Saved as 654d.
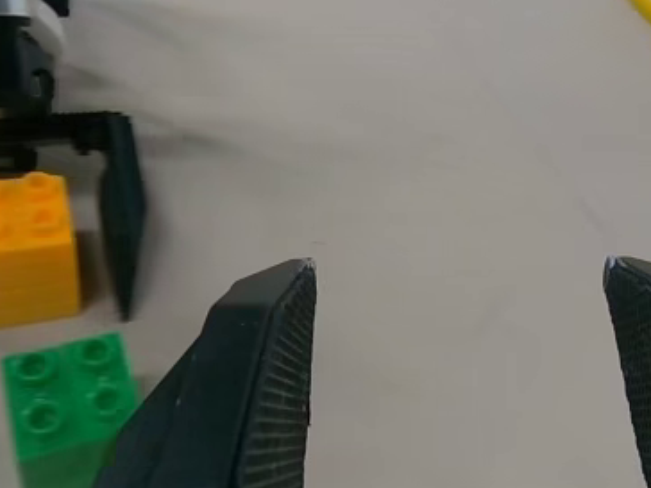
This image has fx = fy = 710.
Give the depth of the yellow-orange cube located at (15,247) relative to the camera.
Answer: 0.236 metres
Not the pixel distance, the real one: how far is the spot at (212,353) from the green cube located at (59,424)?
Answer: 0.136 metres
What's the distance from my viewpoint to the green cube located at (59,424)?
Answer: 0.193 metres
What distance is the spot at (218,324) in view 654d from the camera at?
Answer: 0.078 metres
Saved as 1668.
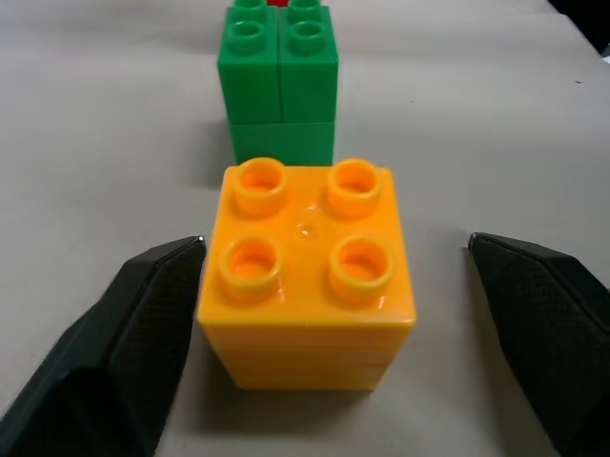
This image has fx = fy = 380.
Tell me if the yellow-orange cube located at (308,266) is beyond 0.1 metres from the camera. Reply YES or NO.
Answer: NO
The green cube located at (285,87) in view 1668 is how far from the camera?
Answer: 0.097 metres
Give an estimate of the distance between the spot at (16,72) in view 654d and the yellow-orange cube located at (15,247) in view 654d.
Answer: 0.064 metres
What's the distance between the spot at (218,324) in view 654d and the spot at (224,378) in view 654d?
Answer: 0.009 metres
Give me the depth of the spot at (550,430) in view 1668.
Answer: 0.067 metres
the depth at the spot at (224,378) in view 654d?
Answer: 0.071 metres
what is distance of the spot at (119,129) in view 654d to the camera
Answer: 0.291 metres
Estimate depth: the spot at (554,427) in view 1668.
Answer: 0.066 metres
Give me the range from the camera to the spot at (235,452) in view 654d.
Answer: 0.063 metres
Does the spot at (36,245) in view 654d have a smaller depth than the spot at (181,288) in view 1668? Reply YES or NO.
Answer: NO
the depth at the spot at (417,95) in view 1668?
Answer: 0.143 metres
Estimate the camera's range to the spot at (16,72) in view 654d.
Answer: 0.254 metres
